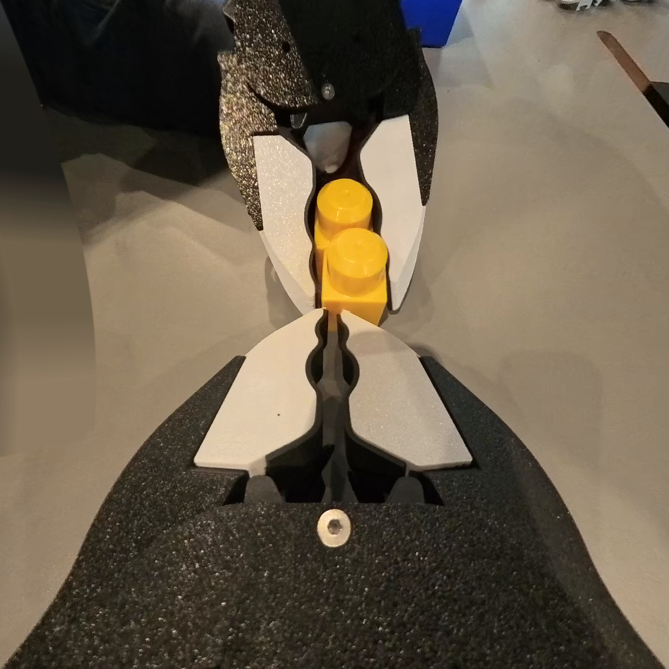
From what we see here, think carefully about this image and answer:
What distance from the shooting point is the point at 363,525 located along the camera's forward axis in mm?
49

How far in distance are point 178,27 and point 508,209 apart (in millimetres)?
254

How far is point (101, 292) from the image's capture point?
0.566ft

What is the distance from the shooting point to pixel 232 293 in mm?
176

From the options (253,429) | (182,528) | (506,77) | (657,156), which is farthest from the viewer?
(506,77)

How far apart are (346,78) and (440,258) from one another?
0.116 metres

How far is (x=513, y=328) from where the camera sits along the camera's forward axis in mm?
174

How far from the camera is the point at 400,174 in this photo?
135 millimetres

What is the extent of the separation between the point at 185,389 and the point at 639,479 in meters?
0.236

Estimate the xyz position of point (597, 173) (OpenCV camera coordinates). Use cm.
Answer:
(22.4, -13.7, 23.9)

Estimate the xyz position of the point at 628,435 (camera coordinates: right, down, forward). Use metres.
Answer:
(0.157, 0.054, 0.149)

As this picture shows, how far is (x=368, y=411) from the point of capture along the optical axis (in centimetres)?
7.5

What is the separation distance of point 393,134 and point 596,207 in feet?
0.662

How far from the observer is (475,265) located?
0.193 metres

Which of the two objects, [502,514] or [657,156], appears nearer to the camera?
[502,514]

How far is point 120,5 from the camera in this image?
0.554 feet

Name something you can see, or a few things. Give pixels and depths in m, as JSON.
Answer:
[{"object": "blue container", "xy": [431, 21], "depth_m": 0.298}]

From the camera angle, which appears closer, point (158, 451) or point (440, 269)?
point (158, 451)
